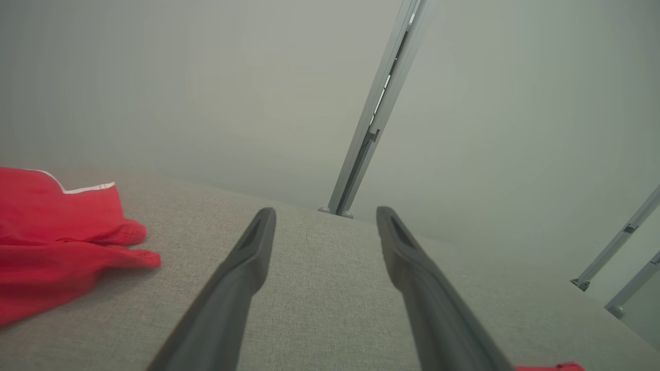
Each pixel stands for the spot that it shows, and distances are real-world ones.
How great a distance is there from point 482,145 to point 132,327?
2.686ft

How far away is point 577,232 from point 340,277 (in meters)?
1.018

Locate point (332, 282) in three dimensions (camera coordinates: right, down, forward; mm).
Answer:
(3, 96, 283)

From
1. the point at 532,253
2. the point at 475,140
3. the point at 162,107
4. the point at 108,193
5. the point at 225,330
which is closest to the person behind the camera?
the point at 225,330

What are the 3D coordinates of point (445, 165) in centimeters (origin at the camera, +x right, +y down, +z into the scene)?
(33.6, -9.0, 73.2)

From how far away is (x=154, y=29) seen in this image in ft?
1.734

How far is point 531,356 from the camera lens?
0.274m

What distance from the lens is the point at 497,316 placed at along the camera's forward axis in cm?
32.2

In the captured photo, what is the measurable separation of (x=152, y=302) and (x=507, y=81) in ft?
2.757

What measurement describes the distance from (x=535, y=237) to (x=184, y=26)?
1.188 metres

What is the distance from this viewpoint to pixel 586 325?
0.381m

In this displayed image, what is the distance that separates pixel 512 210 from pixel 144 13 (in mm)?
1110

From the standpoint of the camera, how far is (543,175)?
2.479ft

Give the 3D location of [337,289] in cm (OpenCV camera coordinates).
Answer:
(0.9, 10.1, 27.5)

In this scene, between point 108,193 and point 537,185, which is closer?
point 108,193

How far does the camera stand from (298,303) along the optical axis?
0.243 m

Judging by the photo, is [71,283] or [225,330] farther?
[71,283]

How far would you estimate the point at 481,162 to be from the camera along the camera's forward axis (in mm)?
731

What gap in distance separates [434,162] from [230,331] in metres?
0.750

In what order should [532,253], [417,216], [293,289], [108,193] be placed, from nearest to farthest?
[293,289], [108,193], [417,216], [532,253]

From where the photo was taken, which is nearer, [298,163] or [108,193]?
[108,193]

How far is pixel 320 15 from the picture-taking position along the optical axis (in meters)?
0.547

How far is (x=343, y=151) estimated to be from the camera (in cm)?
68.9
